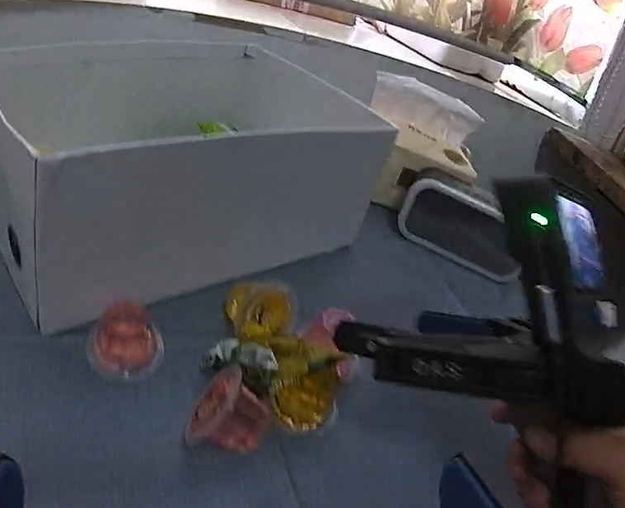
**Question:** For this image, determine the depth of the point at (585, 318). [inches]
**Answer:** Estimated at 7.9 inches.

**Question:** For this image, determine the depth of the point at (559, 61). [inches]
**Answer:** Estimated at 30.1 inches.

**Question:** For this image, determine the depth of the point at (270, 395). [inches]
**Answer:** Estimated at 10.7 inches.

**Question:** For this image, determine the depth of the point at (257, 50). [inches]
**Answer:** Estimated at 19.4 inches.

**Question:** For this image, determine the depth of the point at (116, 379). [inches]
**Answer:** Estimated at 10.4 inches.

